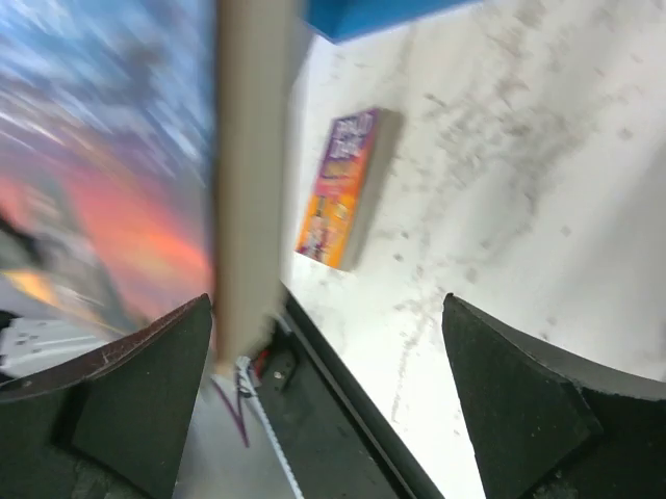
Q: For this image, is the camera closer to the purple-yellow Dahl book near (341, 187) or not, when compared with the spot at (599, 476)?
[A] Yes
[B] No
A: B
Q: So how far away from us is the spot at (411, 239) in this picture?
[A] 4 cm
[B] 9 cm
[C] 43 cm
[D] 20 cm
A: C
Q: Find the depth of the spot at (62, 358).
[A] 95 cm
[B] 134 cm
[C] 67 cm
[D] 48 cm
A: D
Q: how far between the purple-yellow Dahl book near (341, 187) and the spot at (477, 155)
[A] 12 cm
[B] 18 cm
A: B
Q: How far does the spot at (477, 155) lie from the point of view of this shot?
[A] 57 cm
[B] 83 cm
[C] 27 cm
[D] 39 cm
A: D
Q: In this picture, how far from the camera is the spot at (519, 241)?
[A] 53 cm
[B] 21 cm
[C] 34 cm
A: C
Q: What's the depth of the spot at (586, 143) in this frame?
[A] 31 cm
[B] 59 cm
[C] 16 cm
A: A
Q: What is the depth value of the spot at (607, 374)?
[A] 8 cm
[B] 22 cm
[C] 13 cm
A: A
